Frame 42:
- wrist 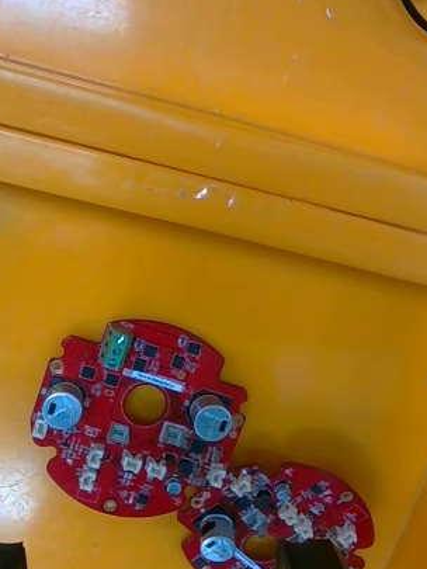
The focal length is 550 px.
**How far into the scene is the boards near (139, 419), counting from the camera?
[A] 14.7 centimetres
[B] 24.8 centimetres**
[B]

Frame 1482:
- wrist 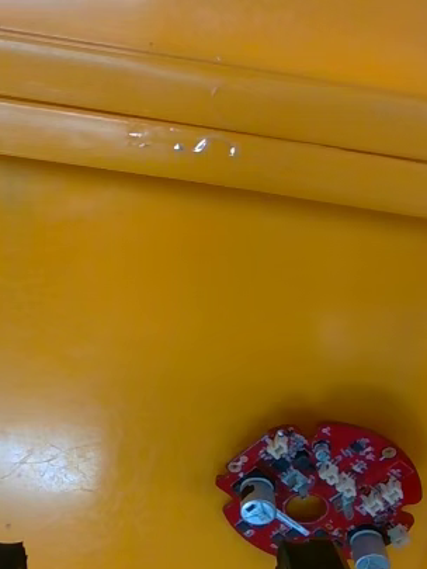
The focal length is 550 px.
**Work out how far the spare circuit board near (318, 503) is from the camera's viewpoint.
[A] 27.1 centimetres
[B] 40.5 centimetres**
[A]

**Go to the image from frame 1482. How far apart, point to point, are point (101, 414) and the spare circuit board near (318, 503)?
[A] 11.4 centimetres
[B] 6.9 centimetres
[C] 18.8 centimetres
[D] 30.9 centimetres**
[A]

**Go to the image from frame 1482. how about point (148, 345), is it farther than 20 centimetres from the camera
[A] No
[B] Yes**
[B]

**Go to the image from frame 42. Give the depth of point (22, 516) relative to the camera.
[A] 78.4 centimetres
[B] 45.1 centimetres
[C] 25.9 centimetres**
[C]

